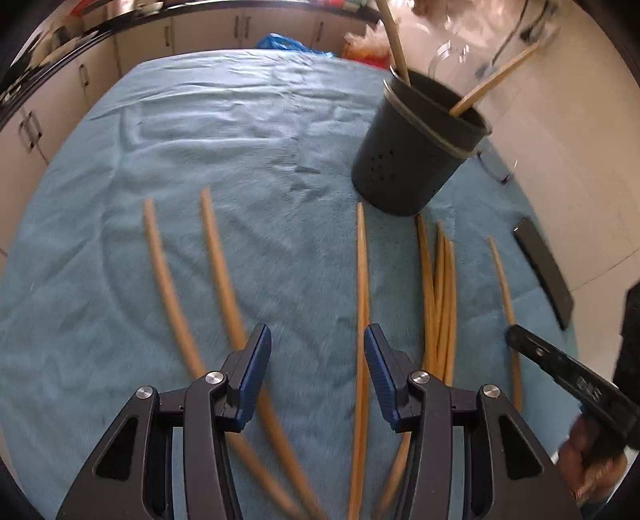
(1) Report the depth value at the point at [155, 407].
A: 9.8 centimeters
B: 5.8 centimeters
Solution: B
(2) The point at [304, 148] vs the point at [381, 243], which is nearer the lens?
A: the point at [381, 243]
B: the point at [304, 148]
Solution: A
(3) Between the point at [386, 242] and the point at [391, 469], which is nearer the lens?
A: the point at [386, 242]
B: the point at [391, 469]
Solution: B
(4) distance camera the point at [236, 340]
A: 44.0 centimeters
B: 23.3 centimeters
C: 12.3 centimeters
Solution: C
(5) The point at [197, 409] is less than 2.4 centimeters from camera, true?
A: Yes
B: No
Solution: B
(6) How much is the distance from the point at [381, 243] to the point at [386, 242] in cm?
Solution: 0.5 centimeters
